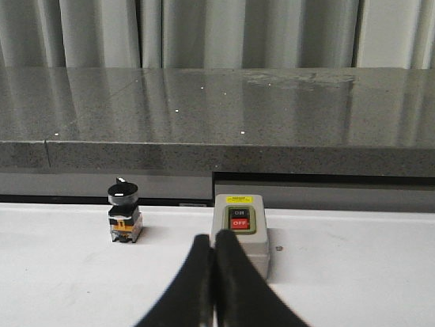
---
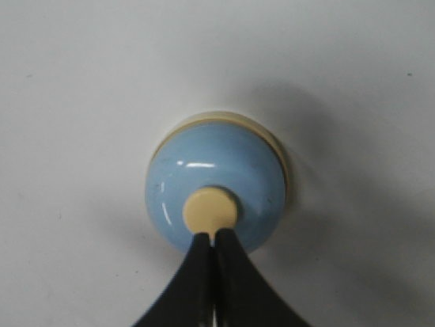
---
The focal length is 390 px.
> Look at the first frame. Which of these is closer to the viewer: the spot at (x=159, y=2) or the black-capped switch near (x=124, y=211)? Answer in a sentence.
Between the spot at (x=159, y=2) and the black-capped switch near (x=124, y=211), the one that comes first in depth is the black-capped switch near (x=124, y=211).
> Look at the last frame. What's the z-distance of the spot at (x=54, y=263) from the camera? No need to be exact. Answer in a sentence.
In camera coordinates, the spot at (x=54, y=263) has a depth of 20 cm.
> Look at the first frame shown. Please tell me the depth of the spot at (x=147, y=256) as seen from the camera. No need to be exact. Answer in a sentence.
The camera depth at the spot at (x=147, y=256) is 45 cm.
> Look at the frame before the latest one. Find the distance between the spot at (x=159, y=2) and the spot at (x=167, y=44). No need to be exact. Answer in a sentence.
The actual distance between the spot at (x=159, y=2) and the spot at (x=167, y=44) is close to 11 cm.
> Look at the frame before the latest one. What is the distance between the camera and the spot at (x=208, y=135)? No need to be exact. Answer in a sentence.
Measured from the camera, the spot at (x=208, y=135) is 54 cm away.
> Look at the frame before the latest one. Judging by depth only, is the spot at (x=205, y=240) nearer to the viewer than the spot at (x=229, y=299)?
No
